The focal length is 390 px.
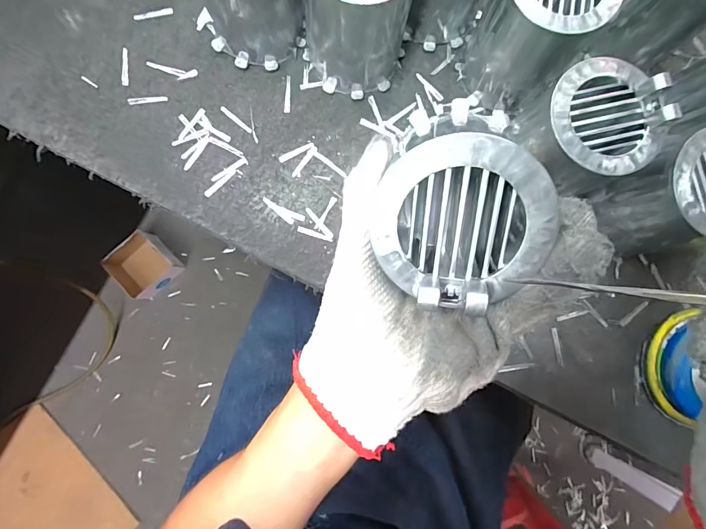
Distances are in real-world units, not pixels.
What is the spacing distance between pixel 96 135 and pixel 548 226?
395 millimetres

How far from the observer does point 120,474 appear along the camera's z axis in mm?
1067

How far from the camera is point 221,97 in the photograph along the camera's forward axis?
0.377m

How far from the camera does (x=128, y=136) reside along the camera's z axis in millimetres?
368

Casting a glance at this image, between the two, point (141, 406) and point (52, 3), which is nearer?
point (52, 3)

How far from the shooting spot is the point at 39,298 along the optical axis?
1020 mm

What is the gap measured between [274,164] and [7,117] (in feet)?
0.822

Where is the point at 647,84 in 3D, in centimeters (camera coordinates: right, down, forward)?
(21.2, -13.0, 27.8)

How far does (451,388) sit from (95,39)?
0.446m

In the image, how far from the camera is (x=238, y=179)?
37.1cm

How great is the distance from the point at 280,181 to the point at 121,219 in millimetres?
943

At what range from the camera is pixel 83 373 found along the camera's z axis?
1073 mm

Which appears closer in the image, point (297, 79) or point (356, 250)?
point (356, 250)

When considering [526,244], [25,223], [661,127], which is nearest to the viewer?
[526,244]

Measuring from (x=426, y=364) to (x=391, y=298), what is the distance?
0.039 m

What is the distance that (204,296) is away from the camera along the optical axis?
1123mm

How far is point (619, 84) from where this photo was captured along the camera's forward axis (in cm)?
28.6

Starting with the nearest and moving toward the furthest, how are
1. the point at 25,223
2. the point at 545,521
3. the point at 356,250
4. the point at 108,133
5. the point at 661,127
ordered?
the point at 356,250 → the point at 661,127 → the point at 108,133 → the point at 545,521 → the point at 25,223

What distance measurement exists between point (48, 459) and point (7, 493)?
0.423ft

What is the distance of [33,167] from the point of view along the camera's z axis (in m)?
0.993

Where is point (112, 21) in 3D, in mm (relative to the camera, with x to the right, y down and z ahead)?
(-235, -237, 376)

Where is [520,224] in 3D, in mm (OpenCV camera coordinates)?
(78, -19, 181)
